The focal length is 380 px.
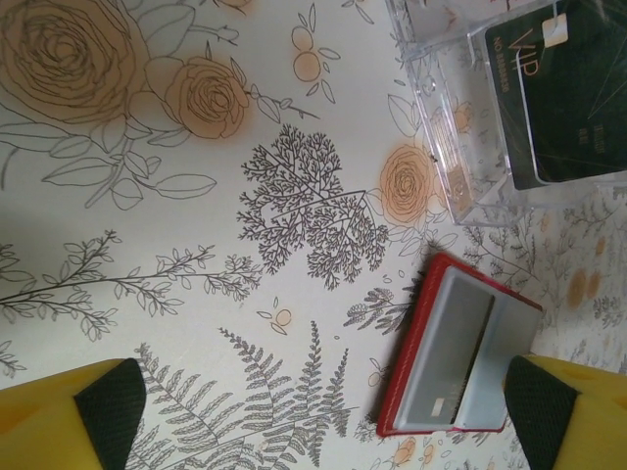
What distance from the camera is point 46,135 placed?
0.344ft

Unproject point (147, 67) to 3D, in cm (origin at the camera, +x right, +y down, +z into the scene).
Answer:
(-5.2, -5.2, 11.7)

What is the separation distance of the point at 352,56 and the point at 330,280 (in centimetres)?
9.7

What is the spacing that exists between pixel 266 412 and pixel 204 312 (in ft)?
0.189

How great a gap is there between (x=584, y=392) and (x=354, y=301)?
4.69 inches

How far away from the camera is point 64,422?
67 millimetres

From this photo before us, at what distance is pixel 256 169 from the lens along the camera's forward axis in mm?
143

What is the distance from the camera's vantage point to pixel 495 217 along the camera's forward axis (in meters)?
0.247

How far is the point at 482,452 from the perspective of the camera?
0.292 metres

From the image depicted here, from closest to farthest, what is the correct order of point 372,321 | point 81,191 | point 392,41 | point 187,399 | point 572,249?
point 81,191
point 187,399
point 392,41
point 372,321
point 572,249

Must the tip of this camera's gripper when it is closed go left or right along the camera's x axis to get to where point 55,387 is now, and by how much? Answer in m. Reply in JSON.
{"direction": "left", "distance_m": 0.054}

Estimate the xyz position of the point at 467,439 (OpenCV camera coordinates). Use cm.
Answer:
(10.9, 14.8, 27.4)

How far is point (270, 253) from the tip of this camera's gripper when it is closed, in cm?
6.8

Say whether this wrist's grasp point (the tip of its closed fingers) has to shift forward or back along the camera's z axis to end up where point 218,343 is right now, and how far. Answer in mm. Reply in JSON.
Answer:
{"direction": "forward", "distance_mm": 52}

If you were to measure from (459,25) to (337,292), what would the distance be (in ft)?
0.422

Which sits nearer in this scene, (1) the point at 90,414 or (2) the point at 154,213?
(1) the point at 90,414

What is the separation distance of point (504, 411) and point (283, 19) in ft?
0.978

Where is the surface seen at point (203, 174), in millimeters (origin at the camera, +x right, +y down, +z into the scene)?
(-39, -21, 132)

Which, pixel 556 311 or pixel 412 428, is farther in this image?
pixel 556 311

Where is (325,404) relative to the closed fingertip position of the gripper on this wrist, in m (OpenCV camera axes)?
(0.002, 0.048, 0.091)

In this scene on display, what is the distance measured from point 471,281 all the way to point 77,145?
0.206m

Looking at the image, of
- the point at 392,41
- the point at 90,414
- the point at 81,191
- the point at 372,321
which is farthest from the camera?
the point at 372,321

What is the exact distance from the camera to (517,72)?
17.5cm

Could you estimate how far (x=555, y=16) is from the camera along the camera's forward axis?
0.157m

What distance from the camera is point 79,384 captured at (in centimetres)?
7.6

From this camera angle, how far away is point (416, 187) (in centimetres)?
19.8

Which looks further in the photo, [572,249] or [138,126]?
[572,249]
